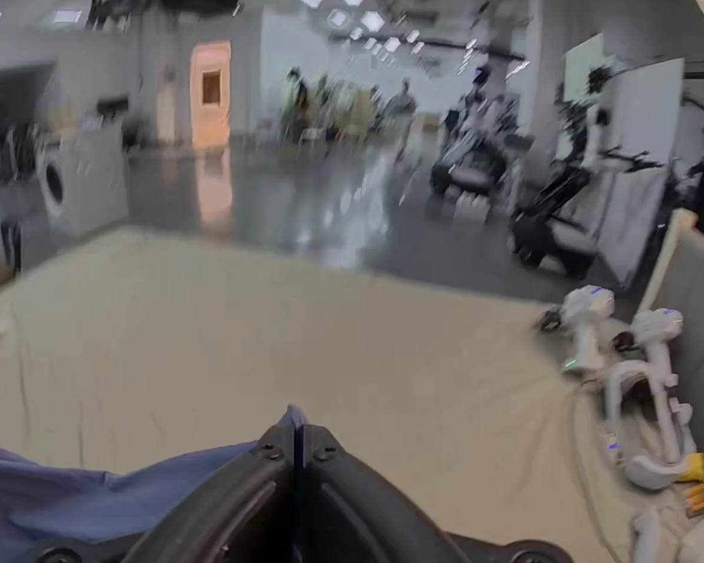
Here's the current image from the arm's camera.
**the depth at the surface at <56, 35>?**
~3.51 m

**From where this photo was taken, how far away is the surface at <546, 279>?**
~2.18 m

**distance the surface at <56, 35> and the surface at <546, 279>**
~8.41 m

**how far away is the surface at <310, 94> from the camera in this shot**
~6.16 m

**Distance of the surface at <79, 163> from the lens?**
~1.81 m

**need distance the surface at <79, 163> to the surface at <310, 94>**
~5.38 m

